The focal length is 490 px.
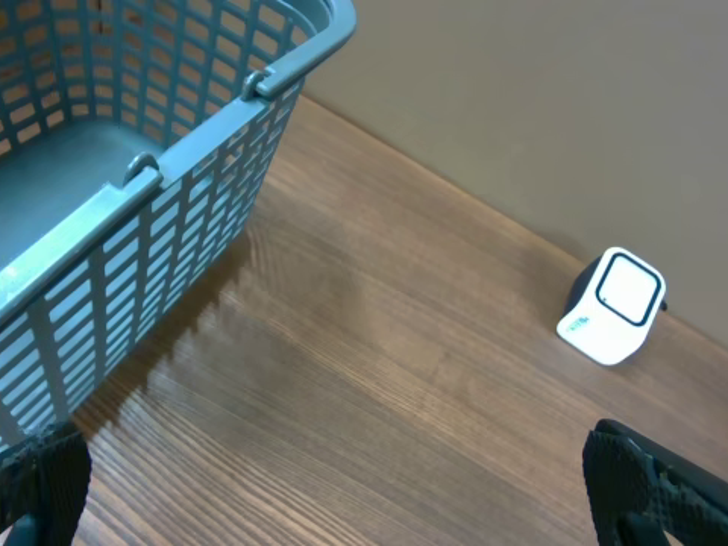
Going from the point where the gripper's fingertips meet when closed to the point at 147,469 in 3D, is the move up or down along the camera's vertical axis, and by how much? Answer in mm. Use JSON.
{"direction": "down", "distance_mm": 128}

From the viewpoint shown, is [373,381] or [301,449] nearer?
[301,449]

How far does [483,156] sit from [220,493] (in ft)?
1.803

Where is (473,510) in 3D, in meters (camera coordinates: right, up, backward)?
(0.104, -0.226, -0.471)

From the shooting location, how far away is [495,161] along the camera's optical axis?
70.8 centimetres

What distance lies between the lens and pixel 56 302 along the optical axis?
221 mm

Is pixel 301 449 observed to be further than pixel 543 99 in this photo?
No

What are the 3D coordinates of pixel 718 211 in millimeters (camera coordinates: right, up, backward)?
(442, 77, -631)

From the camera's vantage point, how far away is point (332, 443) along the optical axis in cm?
46.1

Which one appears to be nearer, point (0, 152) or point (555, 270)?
point (0, 152)

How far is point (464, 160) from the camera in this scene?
72.8 cm

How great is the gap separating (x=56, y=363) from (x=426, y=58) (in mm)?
568

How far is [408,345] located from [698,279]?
17.53 inches

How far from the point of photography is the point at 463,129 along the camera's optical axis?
696mm

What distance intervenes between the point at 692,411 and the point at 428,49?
1.905 feet

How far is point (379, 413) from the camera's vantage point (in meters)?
0.495

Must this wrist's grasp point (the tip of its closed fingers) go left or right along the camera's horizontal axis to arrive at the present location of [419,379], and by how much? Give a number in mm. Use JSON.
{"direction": "right", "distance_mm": 64}

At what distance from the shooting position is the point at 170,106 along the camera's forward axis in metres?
0.514

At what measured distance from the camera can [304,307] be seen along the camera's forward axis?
538 mm

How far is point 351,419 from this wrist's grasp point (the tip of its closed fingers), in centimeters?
40.2

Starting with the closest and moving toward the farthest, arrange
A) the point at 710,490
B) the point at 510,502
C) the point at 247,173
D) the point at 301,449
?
the point at 710,490
the point at 247,173
the point at 301,449
the point at 510,502

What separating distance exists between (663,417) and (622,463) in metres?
0.650

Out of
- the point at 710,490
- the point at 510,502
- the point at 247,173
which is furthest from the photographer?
the point at 510,502

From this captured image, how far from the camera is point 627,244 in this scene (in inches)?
28.00

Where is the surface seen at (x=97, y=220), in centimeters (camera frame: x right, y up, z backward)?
(-10.7, 2.1, -19.2)

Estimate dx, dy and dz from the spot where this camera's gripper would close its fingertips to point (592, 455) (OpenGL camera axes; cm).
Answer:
(4.9, -0.1, -0.1)

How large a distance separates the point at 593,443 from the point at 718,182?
655mm
